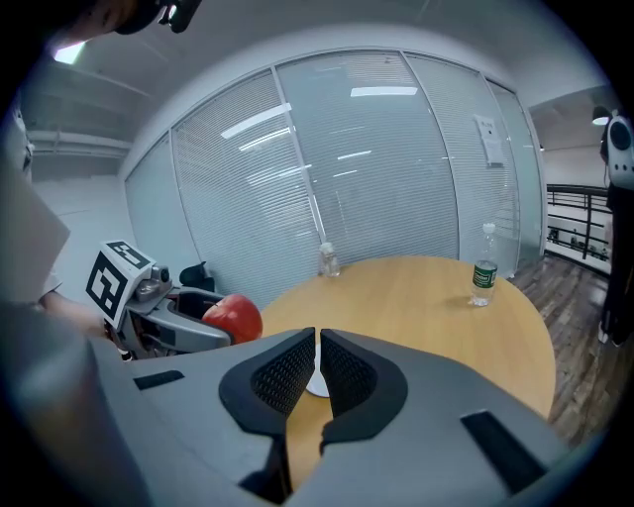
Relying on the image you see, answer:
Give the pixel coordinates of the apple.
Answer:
(235, 318)

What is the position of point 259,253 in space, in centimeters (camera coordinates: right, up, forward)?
(-43.7, 1.1, 104.2)

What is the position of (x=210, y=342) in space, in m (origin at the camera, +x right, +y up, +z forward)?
(-0.105, -0.085, 0.113)

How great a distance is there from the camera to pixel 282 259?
1048mm

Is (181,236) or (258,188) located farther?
(181,236)

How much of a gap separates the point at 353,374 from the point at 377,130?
47.00 inches

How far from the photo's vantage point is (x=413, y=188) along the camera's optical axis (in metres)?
0.863

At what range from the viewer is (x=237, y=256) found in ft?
3.475

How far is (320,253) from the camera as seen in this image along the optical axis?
77.9 centimetres

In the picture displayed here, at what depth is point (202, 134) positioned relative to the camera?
0.813 m

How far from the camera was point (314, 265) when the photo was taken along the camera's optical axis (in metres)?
1.050

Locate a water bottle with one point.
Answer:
[482, 270]

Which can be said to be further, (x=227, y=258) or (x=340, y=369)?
(x=227, y=258)

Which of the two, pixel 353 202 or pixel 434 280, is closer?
pixel 434 280

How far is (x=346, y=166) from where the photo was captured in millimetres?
862

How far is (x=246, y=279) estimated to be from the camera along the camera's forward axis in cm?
110.7

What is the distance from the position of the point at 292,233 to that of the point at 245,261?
438 millimetres

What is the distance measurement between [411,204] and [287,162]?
0.870m

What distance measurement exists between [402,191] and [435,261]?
1.743 ft
